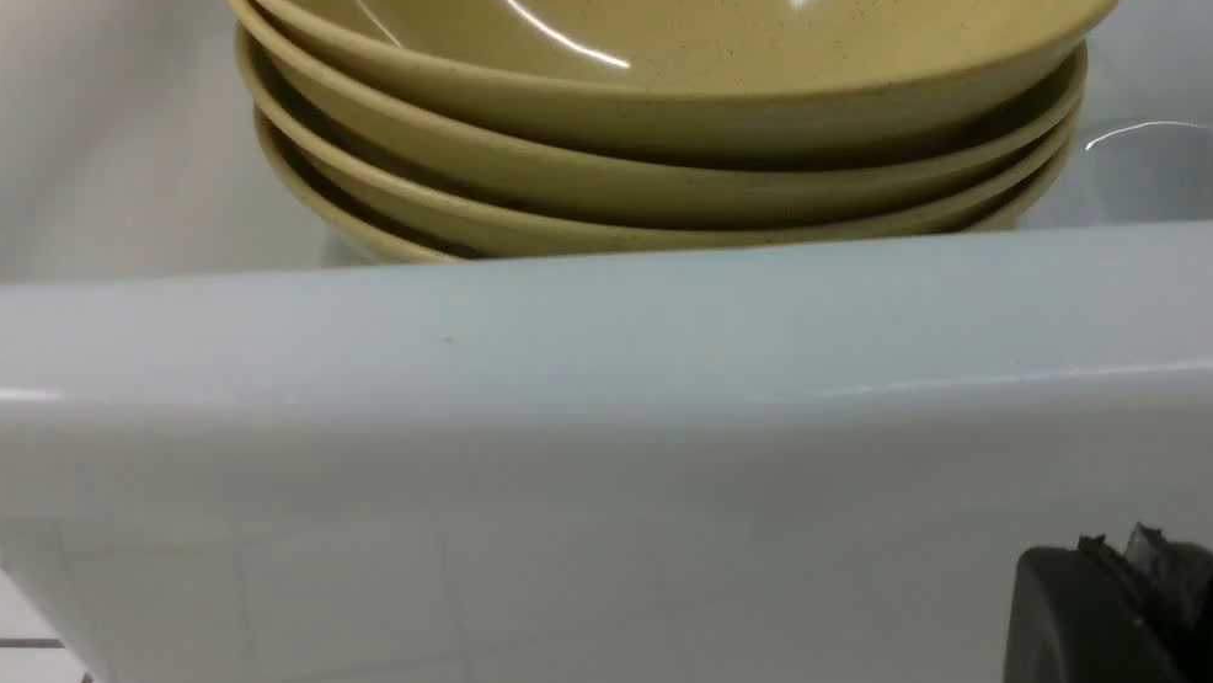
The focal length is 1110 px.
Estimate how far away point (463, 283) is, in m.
0.137
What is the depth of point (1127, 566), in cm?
10.9
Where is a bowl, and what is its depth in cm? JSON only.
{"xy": [710, 28], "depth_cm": 35.3}
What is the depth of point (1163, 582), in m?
0.105
